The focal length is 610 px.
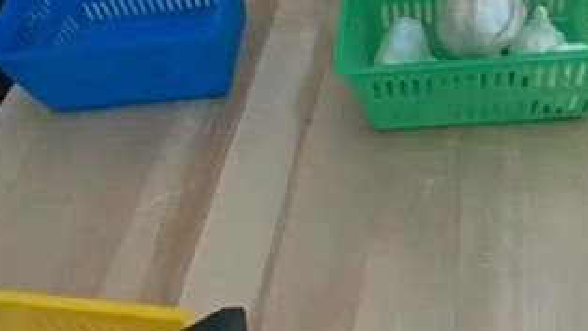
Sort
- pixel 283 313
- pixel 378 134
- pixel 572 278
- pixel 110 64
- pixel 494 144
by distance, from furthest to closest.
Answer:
pixel 110 64 → pixel 378 134 → pixel 494 144 → pixel 283 313 → pixel 572 278

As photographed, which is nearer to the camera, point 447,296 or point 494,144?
point 447,296

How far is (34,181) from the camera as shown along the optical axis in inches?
15.70

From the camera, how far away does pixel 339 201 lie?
0.330m

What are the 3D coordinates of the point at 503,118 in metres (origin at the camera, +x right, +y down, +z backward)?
(0.118, -0.027, -0.331)

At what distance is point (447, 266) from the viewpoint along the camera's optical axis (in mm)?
288

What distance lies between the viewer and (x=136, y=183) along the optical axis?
37.7cm

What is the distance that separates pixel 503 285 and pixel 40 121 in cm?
32.5

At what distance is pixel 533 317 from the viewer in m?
0.260

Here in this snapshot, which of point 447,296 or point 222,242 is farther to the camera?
point 222,242

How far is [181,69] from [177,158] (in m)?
0.056

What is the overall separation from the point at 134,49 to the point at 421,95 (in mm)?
172

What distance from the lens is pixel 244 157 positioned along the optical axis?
0.370 metres

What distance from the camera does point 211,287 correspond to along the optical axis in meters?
0.314

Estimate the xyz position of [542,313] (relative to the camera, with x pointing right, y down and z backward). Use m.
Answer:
(0.114, 0.068, -0.260)

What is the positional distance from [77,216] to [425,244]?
0.205 meters

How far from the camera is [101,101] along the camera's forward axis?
0.421m

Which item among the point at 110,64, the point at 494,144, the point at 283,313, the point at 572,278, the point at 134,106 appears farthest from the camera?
the point at 134,106

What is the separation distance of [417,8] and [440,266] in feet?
0.595

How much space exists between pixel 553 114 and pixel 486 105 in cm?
3.9

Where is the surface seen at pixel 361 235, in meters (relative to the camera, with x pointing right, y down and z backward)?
(0.036, 0.037, -0.313)

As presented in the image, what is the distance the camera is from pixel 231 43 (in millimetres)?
414
